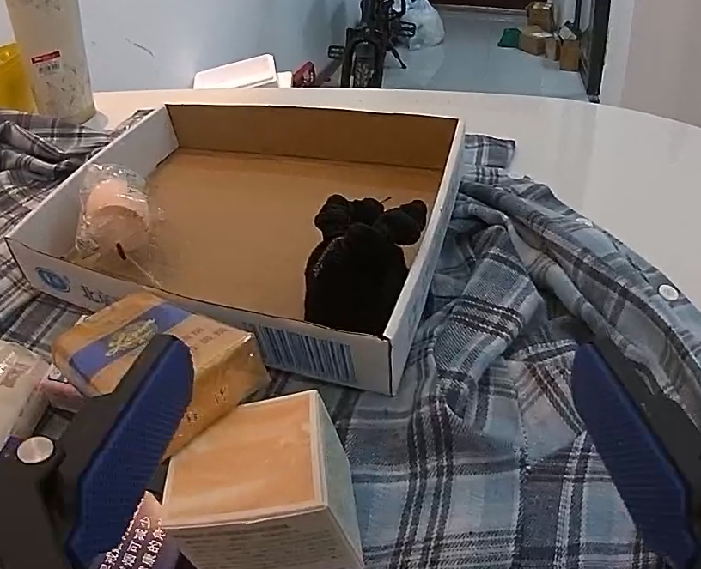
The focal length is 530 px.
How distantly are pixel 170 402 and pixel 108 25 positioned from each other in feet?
4.14

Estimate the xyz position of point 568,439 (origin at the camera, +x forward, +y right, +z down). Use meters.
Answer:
(0.194, 0.085, 0.065)

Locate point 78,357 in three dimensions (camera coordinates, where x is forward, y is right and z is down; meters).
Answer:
(0.183, -0.104, 0.031)

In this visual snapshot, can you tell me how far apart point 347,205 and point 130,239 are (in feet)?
0.42

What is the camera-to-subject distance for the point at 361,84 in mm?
1808

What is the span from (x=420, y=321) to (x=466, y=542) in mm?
114

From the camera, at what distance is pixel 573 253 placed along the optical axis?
24.7 centimetres

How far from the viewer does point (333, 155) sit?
367mm

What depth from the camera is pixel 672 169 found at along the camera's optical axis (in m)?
0.37

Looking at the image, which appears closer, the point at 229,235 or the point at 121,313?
the point at 121,313

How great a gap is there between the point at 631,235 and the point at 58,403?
344 mm

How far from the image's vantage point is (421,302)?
0.25 metres

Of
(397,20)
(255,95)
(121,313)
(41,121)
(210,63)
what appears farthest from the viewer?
(397,20)

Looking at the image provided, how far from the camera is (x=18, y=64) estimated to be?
478mm

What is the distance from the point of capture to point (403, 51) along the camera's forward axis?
2871 mm

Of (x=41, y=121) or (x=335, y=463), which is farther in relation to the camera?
(x=41, y=121)

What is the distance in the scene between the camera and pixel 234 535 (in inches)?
5.42

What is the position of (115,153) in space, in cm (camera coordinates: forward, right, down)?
(34.7, -17.1, -8.9)

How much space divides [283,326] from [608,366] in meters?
0.14

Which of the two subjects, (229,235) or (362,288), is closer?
(362,288)

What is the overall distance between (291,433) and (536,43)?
313.9cm

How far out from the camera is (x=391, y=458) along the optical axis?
0.20 metres

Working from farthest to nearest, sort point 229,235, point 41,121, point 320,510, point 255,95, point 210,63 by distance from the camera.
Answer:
point 210,63 → point 255,95 → point 41,121 → point 229,235 → point 320,510
